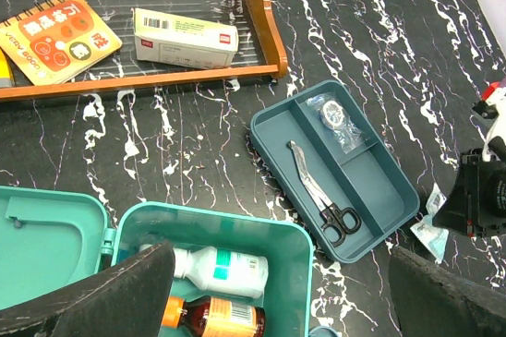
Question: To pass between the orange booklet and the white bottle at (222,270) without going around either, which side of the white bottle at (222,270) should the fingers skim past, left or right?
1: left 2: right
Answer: 1

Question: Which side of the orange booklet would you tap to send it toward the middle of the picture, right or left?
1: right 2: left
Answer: 2

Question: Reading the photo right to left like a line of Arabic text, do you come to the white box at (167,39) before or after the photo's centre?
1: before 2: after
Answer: 2

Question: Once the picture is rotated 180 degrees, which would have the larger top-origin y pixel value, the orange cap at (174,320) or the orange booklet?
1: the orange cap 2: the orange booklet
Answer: 2

